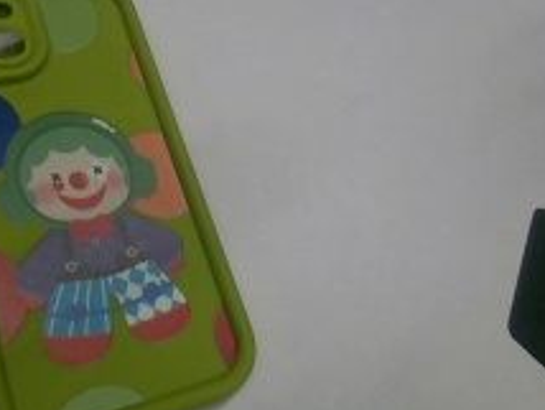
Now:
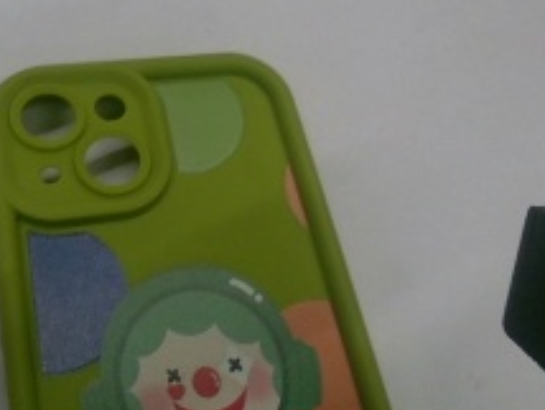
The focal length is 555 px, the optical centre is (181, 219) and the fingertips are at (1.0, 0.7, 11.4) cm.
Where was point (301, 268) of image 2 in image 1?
[142, 113]
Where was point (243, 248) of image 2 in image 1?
[101, 100]
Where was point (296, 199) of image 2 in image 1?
[138, 70]
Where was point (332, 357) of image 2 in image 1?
[163, 165]
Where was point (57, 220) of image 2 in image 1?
out of view
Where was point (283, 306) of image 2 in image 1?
[130, 135]
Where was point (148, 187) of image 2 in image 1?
[32, 61]
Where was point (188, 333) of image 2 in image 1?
[64, 151]
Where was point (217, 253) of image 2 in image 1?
[83, 103]
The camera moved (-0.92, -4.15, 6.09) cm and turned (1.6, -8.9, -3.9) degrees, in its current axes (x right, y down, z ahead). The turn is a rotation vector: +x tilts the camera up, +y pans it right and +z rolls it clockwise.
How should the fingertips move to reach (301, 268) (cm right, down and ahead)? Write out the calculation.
Match in image 1: (142, 113)
Lens distortion: small
Corrected for the turn = (142, 113) rotated by (-1.6, 8.9, 3.9) degrees = (235, 129)
Parallax in y = 129 - 268 = -139 px
Pixels from centre = 129 - 219 = -90 px
Depth = (focal length · move down - pixels from centre · move ahead) / parallax = (555 · (-4.15) - (-90) · 6.09) / (-139) = (-2303.25 - (-548.1)) / (-139) = -1755.15 / (-139) = 12.6 cm
Right of the camera = (x - centre x) · depth / focal length = (301 - 181) · 12.6 / 555 = 2.7 cm
Down from the camera = (y - centre y) · depth / focal length = (268 - 219) · 12.6 / 555 = 1.1 cm
Offset = (right, down, depth) - fingertips = (2.7, 1.1, 12.6) - (1.0, 0.7, 11.4) = (1.7, 0.4, 1.2) cm
Between the fingers? maybe
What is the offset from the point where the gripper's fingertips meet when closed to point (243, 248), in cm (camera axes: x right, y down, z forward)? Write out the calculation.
Match in image 1: (101, 100)
Lens distortion: small
Corrected for the turn = (101, 100) rotated by (-1.6, 8.9, 3.9) degrees = (196, 115)
Parallax in y = 115 - 248 = -133 px
Pixels from centre = 115 - 219 = -104 px
Depth = (focal length · move down - pixels from centre · move ahead) / parallax = (555 · (-4.15) - (-104) · 6.09) / (-133) = (-2303.25 - (-633.36)) / (-133) = -1669.89 / (-133) = 12.6 cm
Right of the camera = (x - centre x) · depth / focal length = (243 - 181) · 12.6 / 555 = 1.4 cm
Down from the camera = (y - centre y) · depth / focal length = (248 - 219) · 12.6 / 555 = 0.7 cm
Offset = (right, down, depth) - fingertips = (1.4, 0.7, 12.6) - (1.0, 0.7, 11.4) = (0.4, 0.0, 1.2) cm
Between the fingers? maybe
